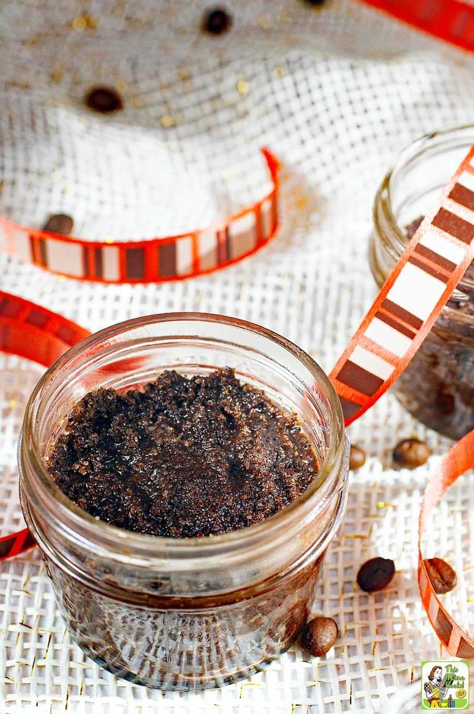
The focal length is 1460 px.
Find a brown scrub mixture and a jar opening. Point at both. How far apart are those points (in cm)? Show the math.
Brown scrub mixture: at (182, 456), depth ≈ 32.2 cm
Jar opening: at (140, 364), depth ≈ 35.1 cm
Difference in the image plane ≈ 2.3 cm
Depth difference = 35.1 − 32.2 = 2.9 cm
Straight-line distance = √(difference in the image plane² + depth difference²) = √(2.3² + 2.9²) = 3.7 cm
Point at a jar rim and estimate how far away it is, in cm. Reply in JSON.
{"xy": [187, 543], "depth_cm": 28.9}
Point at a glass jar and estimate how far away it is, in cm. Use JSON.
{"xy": [196, 575], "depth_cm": 29.4}
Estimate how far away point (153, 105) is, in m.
0.46
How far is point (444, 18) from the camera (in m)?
0.47
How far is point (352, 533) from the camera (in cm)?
37.1
